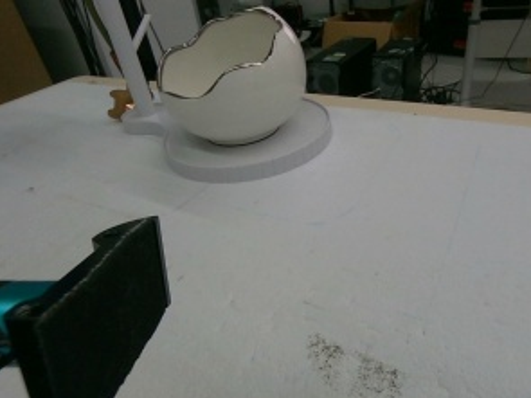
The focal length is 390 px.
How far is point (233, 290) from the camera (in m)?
0.236
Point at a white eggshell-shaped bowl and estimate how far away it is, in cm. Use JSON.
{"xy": [234, 74], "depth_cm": 29.6}
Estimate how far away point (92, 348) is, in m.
0.063
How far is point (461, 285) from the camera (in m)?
0.220
